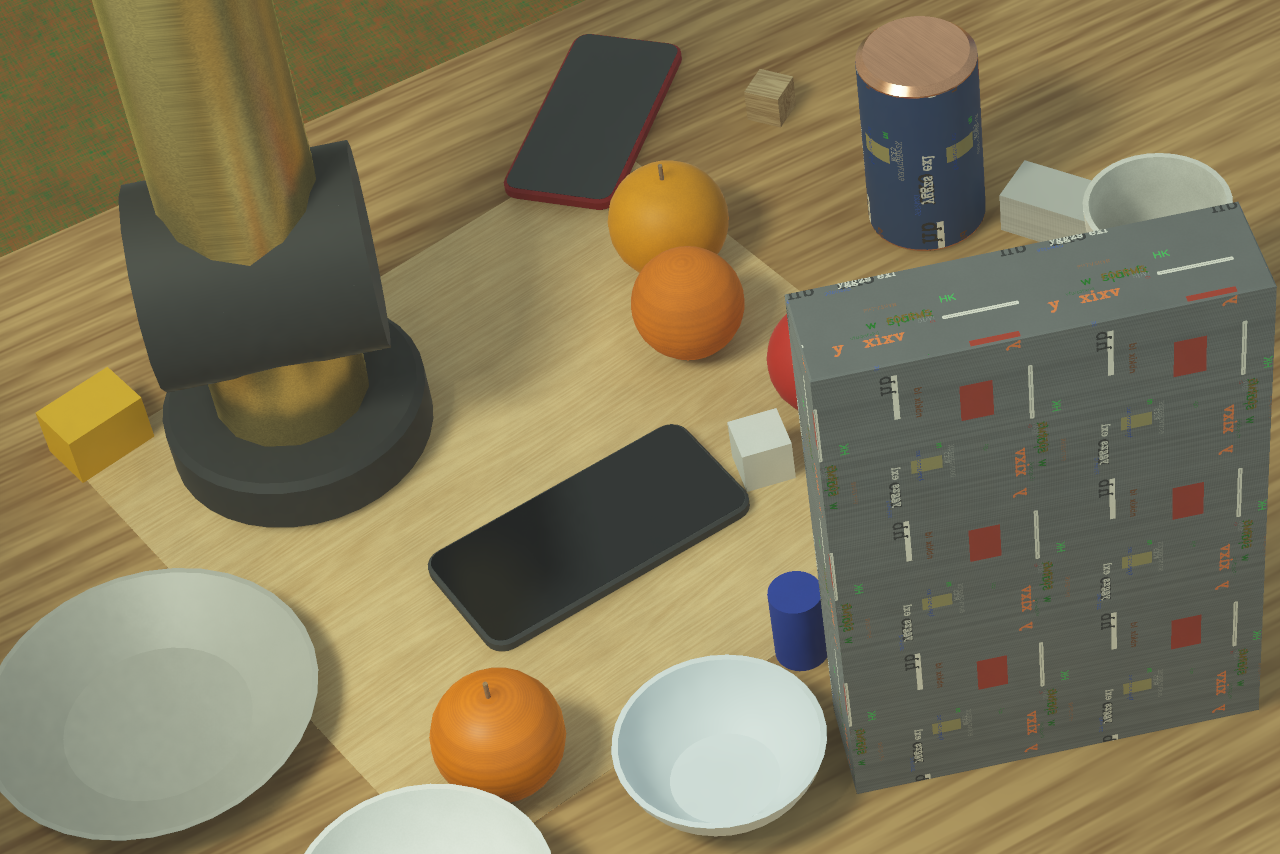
* **the bowl at <719, 744> width, estimated:** 0.1 meters
* **the bowl at <719, 744> depth (from camera):** 1.5 meters
